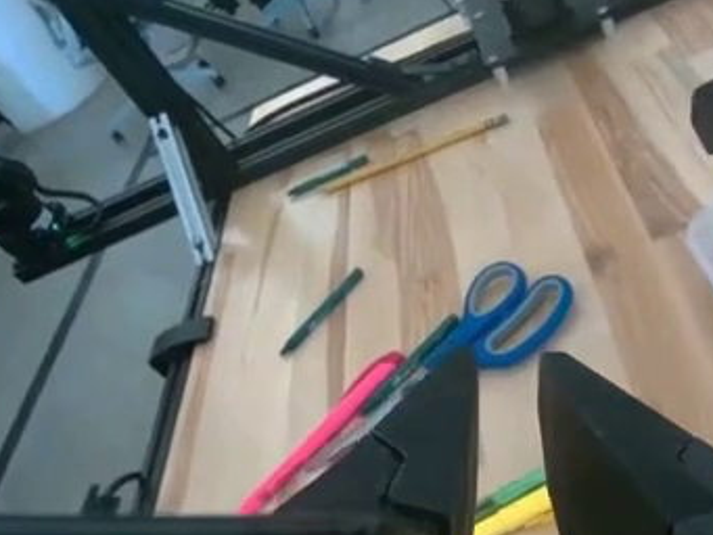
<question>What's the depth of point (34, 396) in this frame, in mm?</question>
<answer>2477 mm</answer>
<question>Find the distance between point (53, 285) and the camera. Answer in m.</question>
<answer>3.055 m</answer>
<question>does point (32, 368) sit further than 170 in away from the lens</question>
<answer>no</answer>
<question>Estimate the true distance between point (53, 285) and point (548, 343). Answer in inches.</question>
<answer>118.0 in</answer>
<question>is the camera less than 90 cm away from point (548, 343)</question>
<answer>yes</answer>
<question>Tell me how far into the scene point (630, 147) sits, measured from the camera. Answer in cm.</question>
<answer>48.0 cm</answer>
